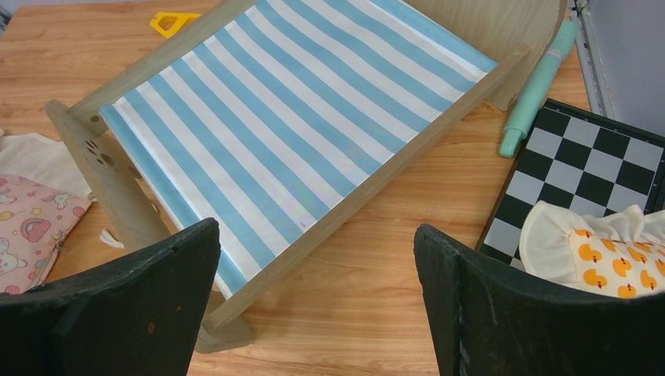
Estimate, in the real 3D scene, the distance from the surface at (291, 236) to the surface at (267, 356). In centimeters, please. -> About 16.8 cm
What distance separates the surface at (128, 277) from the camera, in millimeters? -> About 85 mm
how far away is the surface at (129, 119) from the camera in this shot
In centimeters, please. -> About 45.7 cm
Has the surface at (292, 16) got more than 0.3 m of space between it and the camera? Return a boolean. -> True
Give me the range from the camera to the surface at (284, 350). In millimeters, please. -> About 417 mm
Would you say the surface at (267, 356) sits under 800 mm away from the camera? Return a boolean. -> True
